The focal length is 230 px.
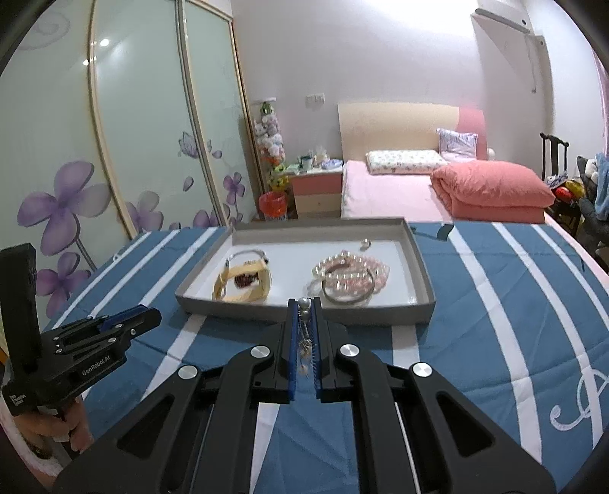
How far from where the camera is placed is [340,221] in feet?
1.33

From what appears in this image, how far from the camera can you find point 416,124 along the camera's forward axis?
5.716ft

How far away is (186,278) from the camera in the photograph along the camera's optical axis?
0.31m

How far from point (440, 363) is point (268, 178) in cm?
221.1

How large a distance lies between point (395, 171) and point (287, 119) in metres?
1.14

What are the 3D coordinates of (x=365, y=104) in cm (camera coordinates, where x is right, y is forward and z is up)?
(54.5, 177.4, 127.1)

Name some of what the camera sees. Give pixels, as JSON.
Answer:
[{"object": "small beaded chain", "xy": [303, 323]}]

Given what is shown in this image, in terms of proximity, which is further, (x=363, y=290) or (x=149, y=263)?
(x=149, y=263)

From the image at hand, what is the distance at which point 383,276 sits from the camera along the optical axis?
29.6 centimetres

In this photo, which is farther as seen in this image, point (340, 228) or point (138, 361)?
point (340, 228)

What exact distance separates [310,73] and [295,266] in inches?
83.96

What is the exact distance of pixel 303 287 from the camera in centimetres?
31.5

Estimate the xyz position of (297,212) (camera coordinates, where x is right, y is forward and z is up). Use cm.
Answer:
(-6.9, 227.0, 32.8)

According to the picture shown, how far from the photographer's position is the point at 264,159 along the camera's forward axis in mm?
2111

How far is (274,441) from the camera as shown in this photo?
0.15m

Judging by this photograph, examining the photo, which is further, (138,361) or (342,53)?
(342,53)

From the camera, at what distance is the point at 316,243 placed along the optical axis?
406 mm

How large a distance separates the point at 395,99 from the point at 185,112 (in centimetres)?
175.3
